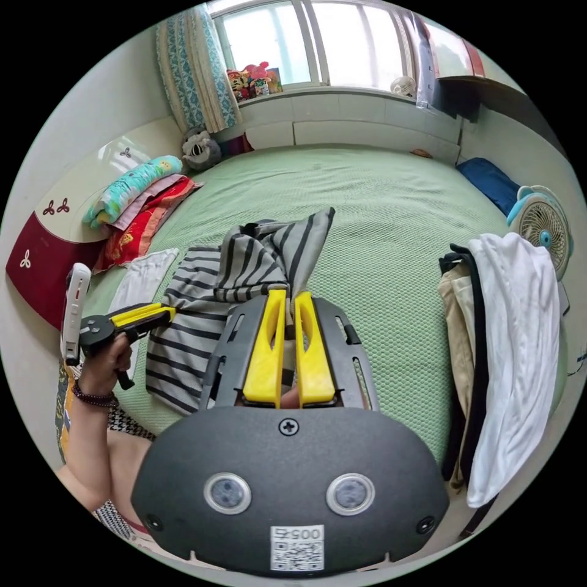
- Which one's nearer, pixel <388, 406> or pixel <223, 191>?
= pixel <388, 406>
- Check whether the distance from the camera to pixel <389, 281> exceeds 20 in. Yes or no?
= No.
- Depth of pixel <360, 320> from the viewer (inches)? Number only.
= 10.2
- What's the length of the vector from pixel <389, 277> to pixel <362, 282> (inches)? Number only.
= 2.2
- How far is pixel <223, 191> away from pixel <389, 281> (inches)? Number only.
= 28.8
- Say the depth of pixel <351, 305>. (Unit: inches) Number only.
= 10.8
- How far back from the lens is pixel <362, 282> (inches)? Number only.
= 11.5
- Judging from the image, how far is pixel <351, 305> from pixel <360, 320> (inches)? Number only.
= 1.2
